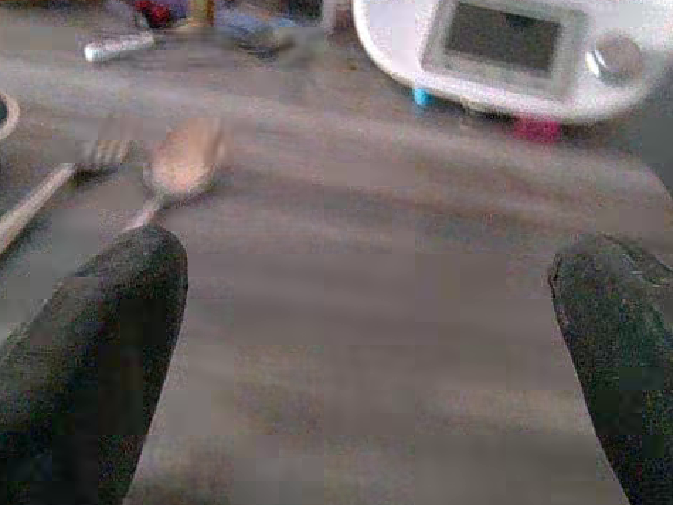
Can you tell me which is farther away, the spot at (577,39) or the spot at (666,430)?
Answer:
the spot at (577,39)
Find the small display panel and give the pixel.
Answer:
(502,34)
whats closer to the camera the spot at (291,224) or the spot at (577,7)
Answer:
the spot at (291,224)
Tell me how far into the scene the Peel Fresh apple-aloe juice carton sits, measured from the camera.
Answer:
I can't find the Peel Fresh apple-aloe juice carton in this picture.
